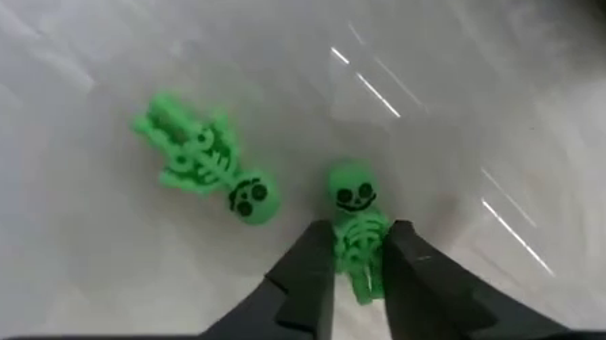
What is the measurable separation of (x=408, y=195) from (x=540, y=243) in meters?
0.04

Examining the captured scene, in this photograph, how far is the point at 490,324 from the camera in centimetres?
5.9

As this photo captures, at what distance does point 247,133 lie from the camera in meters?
0.10

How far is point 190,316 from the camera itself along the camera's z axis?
111 millimetres

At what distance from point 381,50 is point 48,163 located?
8.0 cm

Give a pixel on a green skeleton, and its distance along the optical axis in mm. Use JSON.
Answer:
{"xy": [357, 218], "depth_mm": 101}

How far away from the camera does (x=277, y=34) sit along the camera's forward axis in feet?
0.33

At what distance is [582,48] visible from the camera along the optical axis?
0.350ft

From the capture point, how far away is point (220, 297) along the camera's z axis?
0.365 feet

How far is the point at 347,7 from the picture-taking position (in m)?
0.10

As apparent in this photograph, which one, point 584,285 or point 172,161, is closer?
point 172,161

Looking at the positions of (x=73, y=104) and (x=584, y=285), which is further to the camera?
(x=584, y=285)

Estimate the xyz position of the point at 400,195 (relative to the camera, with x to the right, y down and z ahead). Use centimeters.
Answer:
(2.5, 0.6, 11.0)

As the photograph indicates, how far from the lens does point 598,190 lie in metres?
0.12

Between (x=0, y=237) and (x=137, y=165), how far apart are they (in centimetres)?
3.5

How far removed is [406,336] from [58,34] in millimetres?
95

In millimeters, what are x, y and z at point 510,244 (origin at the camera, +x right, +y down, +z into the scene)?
(56, 20, 116)
